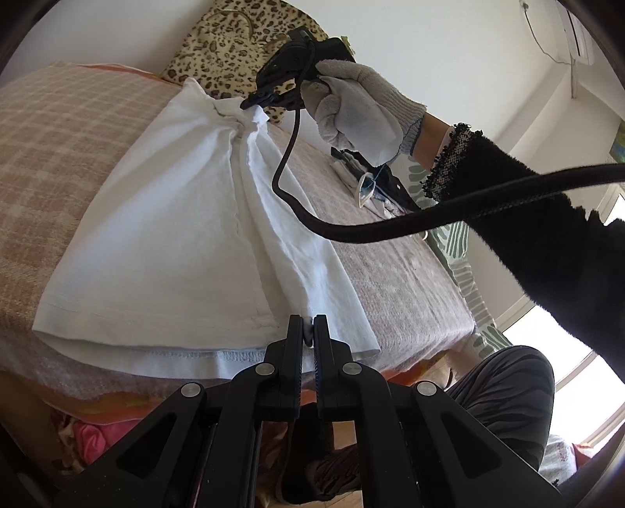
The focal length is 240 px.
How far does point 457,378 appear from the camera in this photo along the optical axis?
0.555 metres

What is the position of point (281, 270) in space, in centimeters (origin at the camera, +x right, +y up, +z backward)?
(-1.7, -0.7, -15.5)

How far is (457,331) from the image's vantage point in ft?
1.262

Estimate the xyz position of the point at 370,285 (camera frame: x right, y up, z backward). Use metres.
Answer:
(0.069, -0.029, -0.258)

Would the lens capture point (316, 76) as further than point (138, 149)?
Yes

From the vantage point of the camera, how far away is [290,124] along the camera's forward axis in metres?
0.663

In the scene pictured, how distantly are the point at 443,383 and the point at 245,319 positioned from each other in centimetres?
118.9

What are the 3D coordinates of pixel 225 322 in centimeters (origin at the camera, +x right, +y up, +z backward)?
(-4.2, -3.2, -11.6)

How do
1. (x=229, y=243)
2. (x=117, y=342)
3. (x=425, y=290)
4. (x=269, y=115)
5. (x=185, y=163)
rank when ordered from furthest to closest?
(x=269, y=115), (x=425, y=290), (x=185, y=163), (x=229, y=243), (x=117, y=342)

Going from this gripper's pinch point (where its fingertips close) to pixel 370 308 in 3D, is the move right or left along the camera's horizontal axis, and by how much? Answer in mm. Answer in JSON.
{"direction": "right", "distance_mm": 62}

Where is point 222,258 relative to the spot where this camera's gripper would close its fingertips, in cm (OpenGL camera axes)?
(-5.3, 3.5, -1.3)

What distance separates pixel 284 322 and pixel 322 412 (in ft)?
0.251

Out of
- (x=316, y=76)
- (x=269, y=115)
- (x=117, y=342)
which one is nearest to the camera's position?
(x=117, y=342)

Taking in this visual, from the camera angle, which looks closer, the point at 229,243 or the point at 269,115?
the point at 229,243

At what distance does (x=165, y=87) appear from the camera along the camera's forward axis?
0.329m

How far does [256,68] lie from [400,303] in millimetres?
630

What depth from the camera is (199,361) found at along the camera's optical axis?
9.7 cm

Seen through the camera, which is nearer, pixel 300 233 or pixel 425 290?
pixel 300 233

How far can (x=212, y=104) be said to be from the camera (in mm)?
348

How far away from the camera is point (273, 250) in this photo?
16.6cm

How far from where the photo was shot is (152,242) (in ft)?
0.389

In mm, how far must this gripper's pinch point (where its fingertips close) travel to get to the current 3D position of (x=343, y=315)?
60

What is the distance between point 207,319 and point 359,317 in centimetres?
12.5

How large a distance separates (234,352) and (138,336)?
0.159 feet

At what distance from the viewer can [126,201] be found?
0.122m

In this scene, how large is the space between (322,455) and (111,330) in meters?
0.435

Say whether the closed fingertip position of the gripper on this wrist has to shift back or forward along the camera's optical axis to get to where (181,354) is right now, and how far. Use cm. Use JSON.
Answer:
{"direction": "back", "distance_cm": 3.8}
